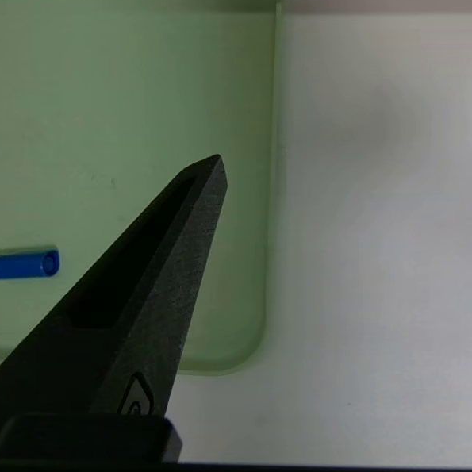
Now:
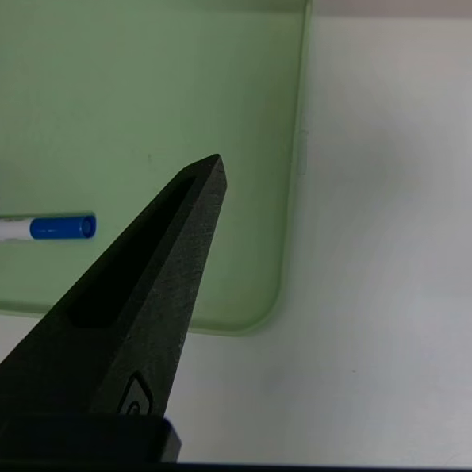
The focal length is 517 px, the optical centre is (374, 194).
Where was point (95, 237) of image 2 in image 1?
[59, 274]
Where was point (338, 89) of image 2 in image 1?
[317, 98]
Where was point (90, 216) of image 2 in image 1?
[52, 252]
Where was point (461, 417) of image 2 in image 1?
[463, 447]
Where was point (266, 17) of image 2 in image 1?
[231, 16]
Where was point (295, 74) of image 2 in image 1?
[268, 83]
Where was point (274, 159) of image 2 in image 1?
[251, 180]
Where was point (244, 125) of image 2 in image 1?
[215, 143]
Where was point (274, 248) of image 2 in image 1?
[257, 278]
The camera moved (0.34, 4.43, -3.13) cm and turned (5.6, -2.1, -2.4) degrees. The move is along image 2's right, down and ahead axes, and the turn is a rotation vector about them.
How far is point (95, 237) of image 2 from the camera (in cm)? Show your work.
Match in image 1: (59, 274)
Lens distortion: small
With the camera's turn undone = (59, 274) rotated by (-5.6, 2.1, 2.4) degrees = (75, 311)
Parallax in y = 311 - 237 = 74 px
Pixels from centre = 311 - 194 = 117 px
Depth = (focal length * move down - pixels from centre * move ahead) / parallax = (517 * 4.43 - 117 * (-3.13)) / 74 = (2290.31 - (-366.21)) / 74 = 2656.52 / 74 = 35.9 cm
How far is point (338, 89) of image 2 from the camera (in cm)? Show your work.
Match in image 1: (317, 98)
Lens distortion: small
With the camera's turn undone = (317, 98) rotated by (-5.6, 2.1, 2.4) degrees = (340, 148)
Parallax in y = 148 - 89 = 59 px
Pixels from centre = 148 - 194 = -46 px
Depth = (focal length * move down - pixels from centre * move ahead) / parallax = (517 * 4.43 - (-46) * (-3.13)) / 59 = (2290.31 - 143.98) / 59 = 2146.33 / 59 = 36.4 cm
